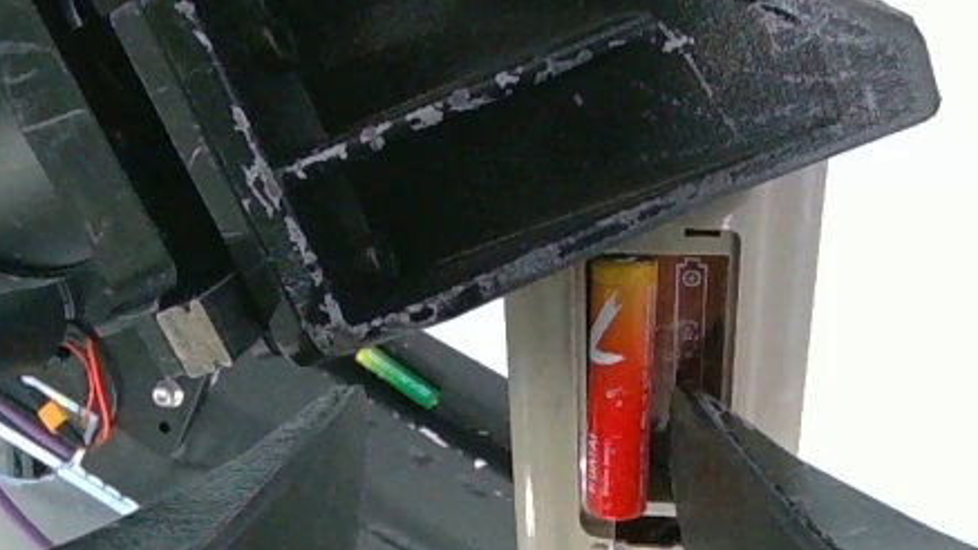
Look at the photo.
How long is the red battery seen at <621, 282> physically?
From one end to the other, the red battery seen at <621, 282> is roughly 0.043 meters.

the red battery seen at <621, 282> vs the green battery seen at <383, 365>, which is further away
Out of the red battery seen at <621, 282> and the green battery seen at <383, 365>, the one further from the camera is the green battery.

